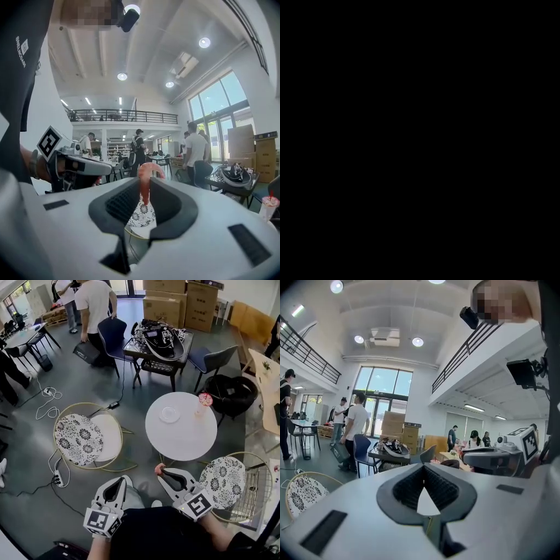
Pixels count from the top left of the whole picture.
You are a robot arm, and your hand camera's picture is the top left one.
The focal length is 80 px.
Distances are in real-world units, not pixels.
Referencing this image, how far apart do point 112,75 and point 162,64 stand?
333.6 centimetres

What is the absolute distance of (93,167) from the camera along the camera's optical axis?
0.547 feet

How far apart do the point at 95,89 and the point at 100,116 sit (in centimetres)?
207.5

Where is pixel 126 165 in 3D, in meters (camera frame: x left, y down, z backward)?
(0.601, 1.153, -3.562)

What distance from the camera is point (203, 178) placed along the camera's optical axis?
45.94 inches

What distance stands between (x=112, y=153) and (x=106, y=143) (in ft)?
2.389

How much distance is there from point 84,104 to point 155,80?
584.5cm

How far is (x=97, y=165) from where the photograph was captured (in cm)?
17.0

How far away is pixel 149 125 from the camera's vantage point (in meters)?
5.343

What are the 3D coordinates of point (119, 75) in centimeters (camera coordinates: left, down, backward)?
(115.6, -338.3, -359.8)

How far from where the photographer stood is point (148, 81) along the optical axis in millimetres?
4968

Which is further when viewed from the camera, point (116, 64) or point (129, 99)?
point (129, 99)

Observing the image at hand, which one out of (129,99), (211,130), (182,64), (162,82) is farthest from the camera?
(129,99)

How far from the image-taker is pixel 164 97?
5.728 m

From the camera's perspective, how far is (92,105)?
19.447ft

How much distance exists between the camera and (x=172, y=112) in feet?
19.584

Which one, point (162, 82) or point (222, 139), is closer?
point (222, 139)
